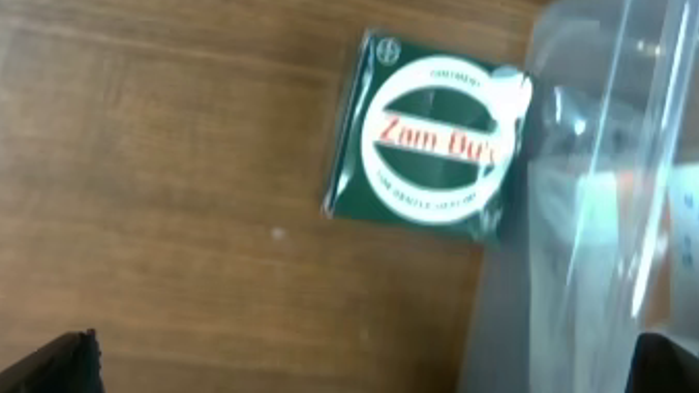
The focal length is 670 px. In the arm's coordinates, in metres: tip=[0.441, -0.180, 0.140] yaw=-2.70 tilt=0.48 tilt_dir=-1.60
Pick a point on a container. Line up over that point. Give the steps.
Container: pixel (669, 63)
Going straight down, the gripper lands at: (267, 208)
Gap right in the image ≈ 0.091 m
Gap up in the image ≈ 0.049 m
Image right, in the arm's axes = (cos(yaw), sin(yaw)) = (cos(-2.70), sin(-2.70)) = (-0.904, -0.427)
Image up, in the arm's axes = (-sin(yaw), cos(yaw)) = (0.427, -0.904)
Move = gap right · image right + gap up · image up = 0.091 · (-0.904, -0.427) + 0.049 · (0.427, -0.904) = (-0.061, -0.083) m
Goal = tip + move = (0.441, -0.180) + (-0.061, -0.083) = (0.380, -0.263) m
Distance to move = √((-0.061)² + (-0.083)²) = 0.103 m
Lined up before moving (within 0.02 m)? 0.103 ≥ 0.02, so no
